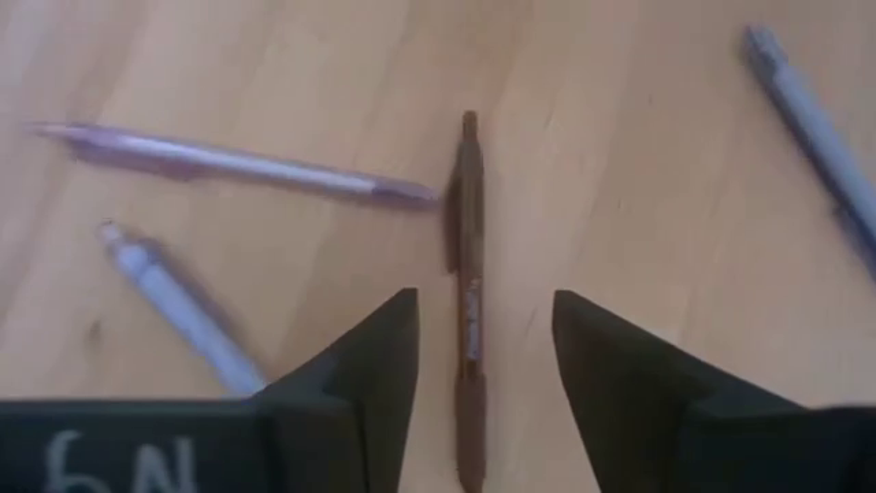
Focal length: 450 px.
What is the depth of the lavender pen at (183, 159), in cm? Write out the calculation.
Real size ≈ 14.6 cm
Opposite edges: (37, 133), (432, 204)
Size in the image = √((432 − 37)² + (204 − 133)²) = 401 px
Distance from the camera = focal length × real size ÷ size in the image = 450 × 14.6 ÷ 401 = 16.4 cm
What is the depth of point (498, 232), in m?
0.17
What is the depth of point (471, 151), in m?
0.17
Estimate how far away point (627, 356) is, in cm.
7.4
